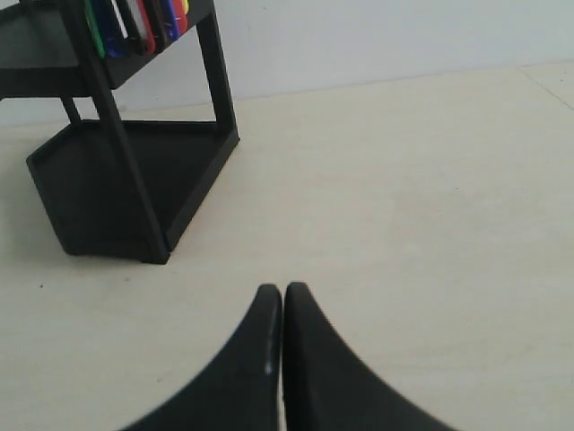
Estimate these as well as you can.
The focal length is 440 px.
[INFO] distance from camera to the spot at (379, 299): 34.4 cm
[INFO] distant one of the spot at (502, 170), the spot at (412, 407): the spot at (502, 170)
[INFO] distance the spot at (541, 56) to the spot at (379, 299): 52.6 cm
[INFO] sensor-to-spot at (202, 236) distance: 43.2 cm
